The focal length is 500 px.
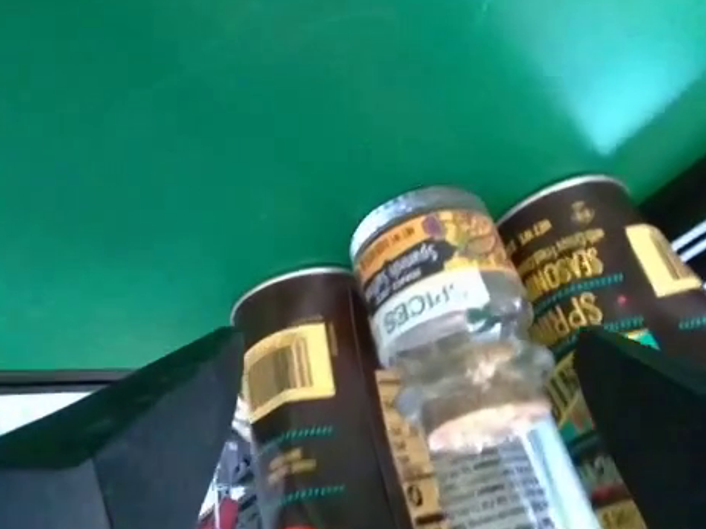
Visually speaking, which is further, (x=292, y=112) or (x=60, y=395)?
(x=60, y=395)

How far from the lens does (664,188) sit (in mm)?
157

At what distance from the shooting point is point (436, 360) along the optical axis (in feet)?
0.363

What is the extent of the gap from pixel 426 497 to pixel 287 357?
5.1 cm

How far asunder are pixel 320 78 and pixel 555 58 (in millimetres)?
52

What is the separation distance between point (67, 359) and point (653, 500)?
175 millimetres

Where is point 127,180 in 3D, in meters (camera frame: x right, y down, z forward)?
(-0.050, -0.019, 0.112)

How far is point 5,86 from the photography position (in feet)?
0.289

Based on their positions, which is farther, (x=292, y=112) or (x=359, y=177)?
(x=359, y=177)

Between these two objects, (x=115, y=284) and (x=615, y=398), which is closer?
(x=615, y=398)

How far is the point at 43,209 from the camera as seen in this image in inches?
4.48

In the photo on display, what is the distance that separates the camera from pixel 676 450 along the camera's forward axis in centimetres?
7.2

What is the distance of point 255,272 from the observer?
152 mm

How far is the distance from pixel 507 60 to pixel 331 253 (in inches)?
2.89

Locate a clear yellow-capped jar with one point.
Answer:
(441, 319)

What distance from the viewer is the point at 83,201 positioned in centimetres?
11.4

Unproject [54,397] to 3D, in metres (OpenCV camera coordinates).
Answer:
(-0.111, 0.049, 0.186)

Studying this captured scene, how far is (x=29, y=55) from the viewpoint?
0.277 ft
